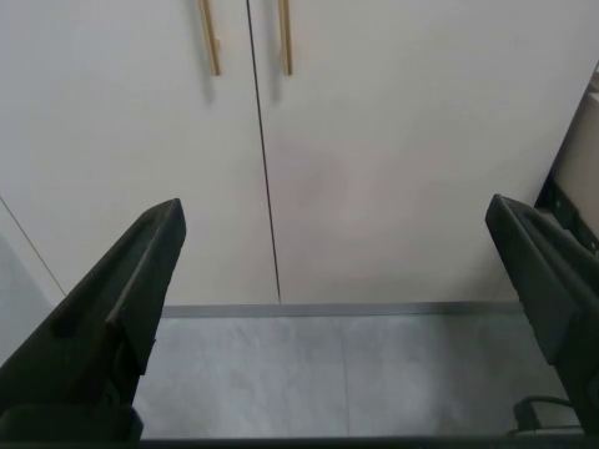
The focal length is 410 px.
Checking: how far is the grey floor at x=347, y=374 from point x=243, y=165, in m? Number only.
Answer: 0.456
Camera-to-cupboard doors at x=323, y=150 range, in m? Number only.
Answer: 0.535
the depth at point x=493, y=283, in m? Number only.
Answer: 0.716
